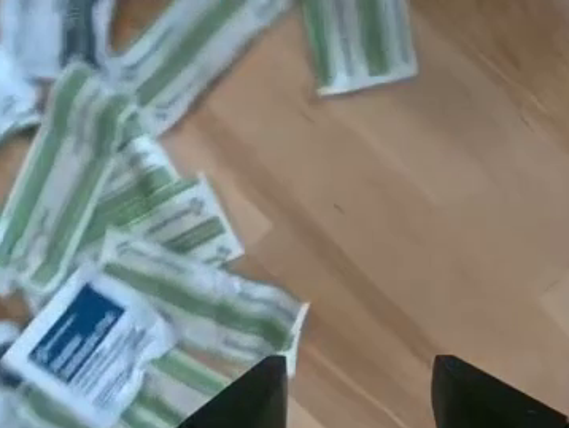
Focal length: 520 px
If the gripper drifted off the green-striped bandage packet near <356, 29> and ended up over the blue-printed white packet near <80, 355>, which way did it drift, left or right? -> left
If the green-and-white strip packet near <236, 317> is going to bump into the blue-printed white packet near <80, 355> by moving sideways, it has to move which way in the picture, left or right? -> left
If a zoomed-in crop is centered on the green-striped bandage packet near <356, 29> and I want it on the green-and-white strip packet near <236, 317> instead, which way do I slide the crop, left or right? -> left
